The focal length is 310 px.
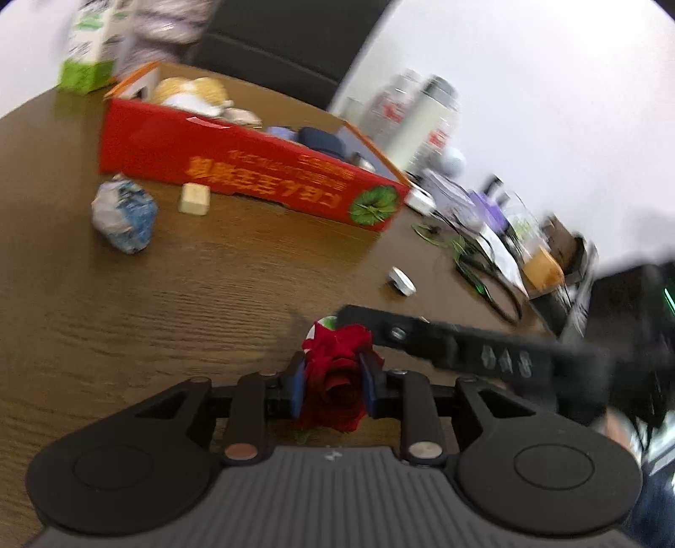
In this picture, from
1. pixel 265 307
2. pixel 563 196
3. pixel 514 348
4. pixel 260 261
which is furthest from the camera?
pixel 563 196

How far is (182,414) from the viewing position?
0.231 ft

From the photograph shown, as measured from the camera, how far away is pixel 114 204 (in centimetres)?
15.5

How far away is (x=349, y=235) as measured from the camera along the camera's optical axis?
340 millimetres

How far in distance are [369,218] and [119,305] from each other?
279 millimetres

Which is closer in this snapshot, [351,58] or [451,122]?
[351,58]

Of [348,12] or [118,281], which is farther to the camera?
[348,12]

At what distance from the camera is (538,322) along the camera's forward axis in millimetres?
496

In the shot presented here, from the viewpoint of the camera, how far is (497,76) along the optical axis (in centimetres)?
57.8

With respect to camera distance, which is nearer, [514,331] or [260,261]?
[260,261]

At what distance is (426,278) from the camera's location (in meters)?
0.36

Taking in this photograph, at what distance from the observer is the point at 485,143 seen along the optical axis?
2.357 ft

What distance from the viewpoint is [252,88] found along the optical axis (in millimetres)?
387

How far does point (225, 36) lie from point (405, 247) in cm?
43.2

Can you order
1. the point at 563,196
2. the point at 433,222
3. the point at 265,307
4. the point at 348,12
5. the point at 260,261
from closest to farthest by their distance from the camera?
the point at 265,307, the point at 260,261, the point at 348,12, the point at 433,222, the point at 563,196

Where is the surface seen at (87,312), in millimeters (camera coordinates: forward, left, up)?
(133, 135, -17)

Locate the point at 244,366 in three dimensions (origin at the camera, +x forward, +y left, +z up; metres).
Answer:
(0.167, 0.050, -0.047)

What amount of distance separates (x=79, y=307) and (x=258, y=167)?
0.19 m

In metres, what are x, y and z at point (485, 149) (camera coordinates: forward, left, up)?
(0.734, -0.411, 0.361)

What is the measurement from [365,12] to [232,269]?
47.9cm

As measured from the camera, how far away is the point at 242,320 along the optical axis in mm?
189

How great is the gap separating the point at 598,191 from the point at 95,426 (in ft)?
4.94

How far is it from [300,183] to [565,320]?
54.4 centimetres
